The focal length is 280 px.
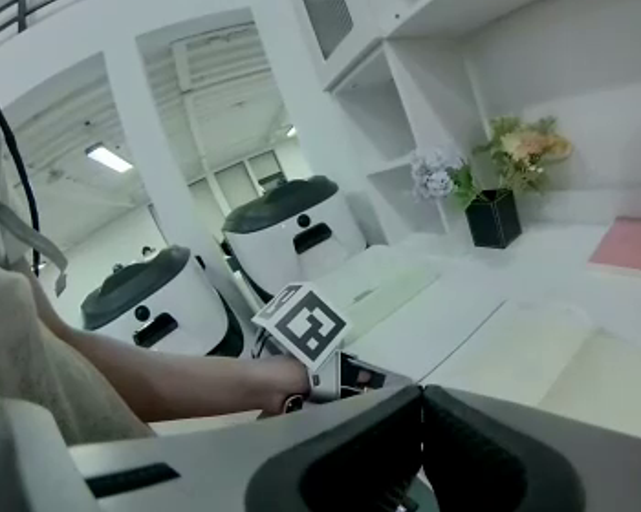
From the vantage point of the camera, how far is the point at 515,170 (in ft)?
1.493

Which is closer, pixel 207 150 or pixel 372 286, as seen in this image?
pixel 372 286

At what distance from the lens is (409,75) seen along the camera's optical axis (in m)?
0.483

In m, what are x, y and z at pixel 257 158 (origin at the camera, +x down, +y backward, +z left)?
(-1.483, -4.384, 1.019)

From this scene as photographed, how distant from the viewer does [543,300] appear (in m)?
0.319

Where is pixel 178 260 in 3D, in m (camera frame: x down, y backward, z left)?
(0.017, -1.090, 0.540)

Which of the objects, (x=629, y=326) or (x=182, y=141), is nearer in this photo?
(x=629, y=326)

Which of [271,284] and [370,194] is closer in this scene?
[370,194]

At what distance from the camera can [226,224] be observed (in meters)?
1.249

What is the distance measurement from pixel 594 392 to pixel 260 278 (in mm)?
1134

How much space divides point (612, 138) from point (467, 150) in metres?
0.318

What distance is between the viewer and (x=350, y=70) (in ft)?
1.963

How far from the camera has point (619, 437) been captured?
0.037m

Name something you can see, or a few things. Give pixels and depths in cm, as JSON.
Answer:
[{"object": "notebook", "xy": [599, 372], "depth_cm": 17.9}]

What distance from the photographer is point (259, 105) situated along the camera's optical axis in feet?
12.600

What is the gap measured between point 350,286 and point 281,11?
154.1cm

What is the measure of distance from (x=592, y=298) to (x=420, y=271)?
323 mm

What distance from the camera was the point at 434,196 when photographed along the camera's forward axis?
1.427 ft
